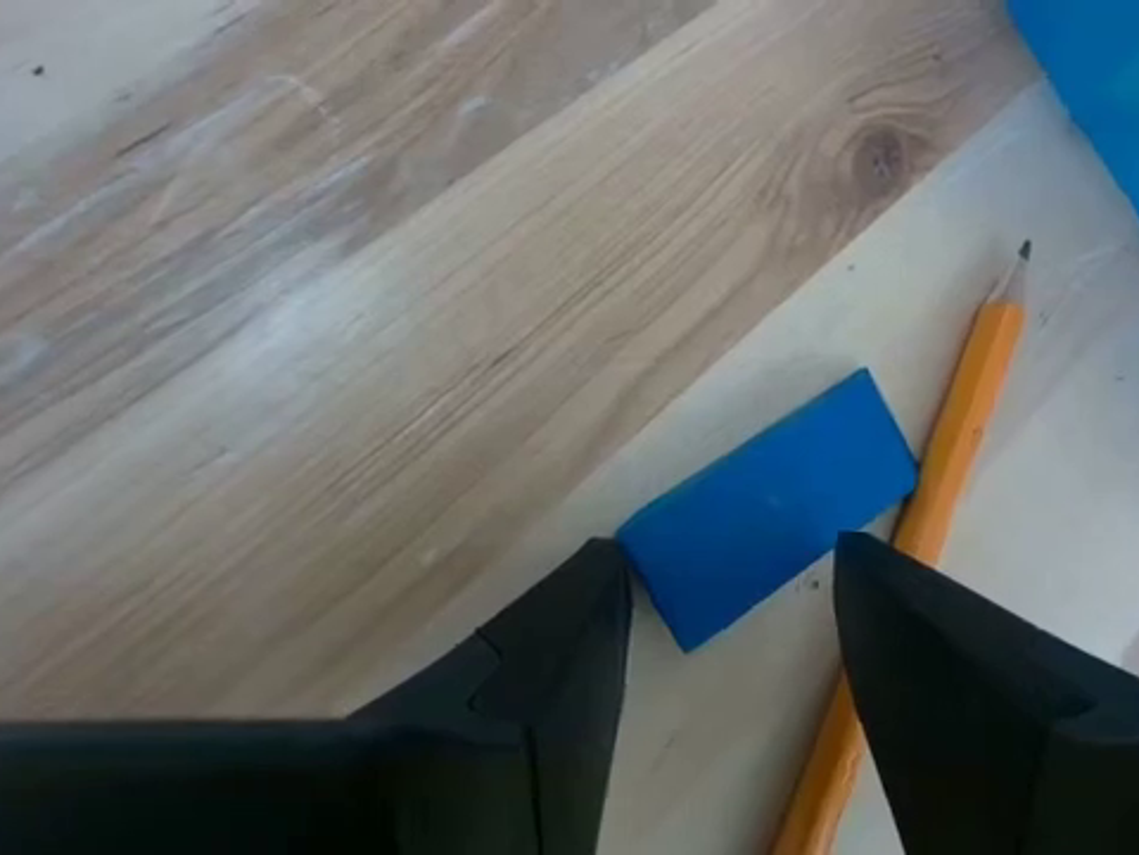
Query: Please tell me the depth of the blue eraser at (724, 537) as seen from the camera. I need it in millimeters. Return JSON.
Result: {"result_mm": 108}
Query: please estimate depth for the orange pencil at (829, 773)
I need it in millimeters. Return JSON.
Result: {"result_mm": 113}
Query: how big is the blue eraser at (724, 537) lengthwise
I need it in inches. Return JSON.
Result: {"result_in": 2}
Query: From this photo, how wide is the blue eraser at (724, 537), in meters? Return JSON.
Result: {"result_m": 0.02}
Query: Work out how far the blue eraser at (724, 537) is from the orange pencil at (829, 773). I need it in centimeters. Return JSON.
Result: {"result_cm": 4}
